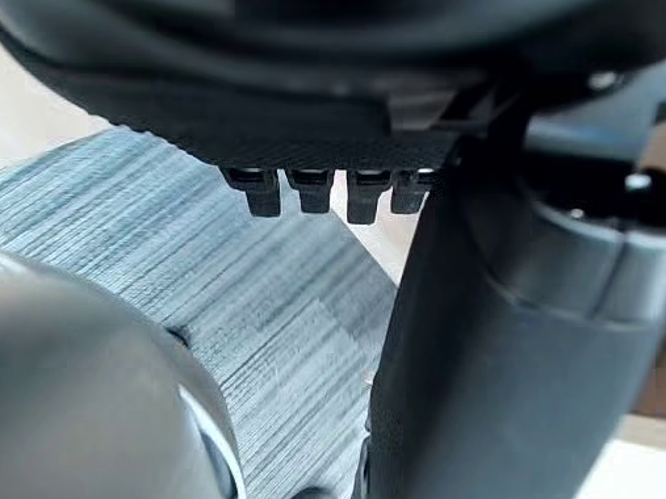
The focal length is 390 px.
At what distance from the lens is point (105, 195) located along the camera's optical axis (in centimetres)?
57.0

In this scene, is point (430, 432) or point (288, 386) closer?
point (430, 432)

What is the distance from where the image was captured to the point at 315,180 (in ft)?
0.382

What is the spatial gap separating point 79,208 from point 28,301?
1.771ft

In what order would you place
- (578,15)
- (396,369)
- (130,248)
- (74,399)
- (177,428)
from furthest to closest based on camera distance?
(130,248) → (177,428) → (74,399) → (396,369) → (578,15)

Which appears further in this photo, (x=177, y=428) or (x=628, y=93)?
(x=177, y=428)

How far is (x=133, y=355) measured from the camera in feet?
0.365

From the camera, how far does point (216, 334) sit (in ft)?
1.866

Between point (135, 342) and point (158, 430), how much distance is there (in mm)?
29

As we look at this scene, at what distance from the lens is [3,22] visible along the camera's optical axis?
4.7 cm

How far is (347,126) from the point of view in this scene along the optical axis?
0.059 metres

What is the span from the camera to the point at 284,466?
557 millimetres

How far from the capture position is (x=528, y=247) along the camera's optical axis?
0.140 ft

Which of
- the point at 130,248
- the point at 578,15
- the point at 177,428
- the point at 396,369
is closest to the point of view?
the point at 578,15

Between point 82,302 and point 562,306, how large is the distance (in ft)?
0.382

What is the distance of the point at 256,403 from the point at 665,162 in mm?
534

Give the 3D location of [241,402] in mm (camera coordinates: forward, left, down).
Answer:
(558, 135, 224)

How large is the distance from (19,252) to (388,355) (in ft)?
2.057

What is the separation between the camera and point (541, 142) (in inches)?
1.85

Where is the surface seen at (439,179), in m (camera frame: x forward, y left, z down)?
(0.058, -0.015, -0.010)

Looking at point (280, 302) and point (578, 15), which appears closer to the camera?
point (578, 15)

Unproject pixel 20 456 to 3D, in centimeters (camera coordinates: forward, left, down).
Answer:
(6.9, 5.7, 3.8)

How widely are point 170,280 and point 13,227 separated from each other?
0.678 feet
